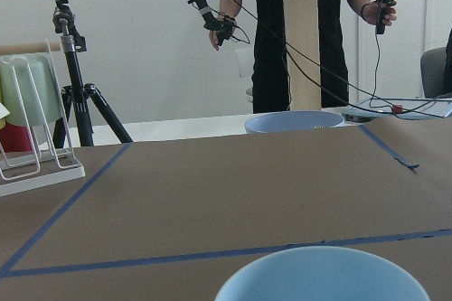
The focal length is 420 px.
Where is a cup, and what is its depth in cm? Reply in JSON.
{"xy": [40, 81], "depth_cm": 54.5}
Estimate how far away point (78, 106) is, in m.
0.82
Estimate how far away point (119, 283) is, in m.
0.32
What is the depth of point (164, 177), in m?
0.54
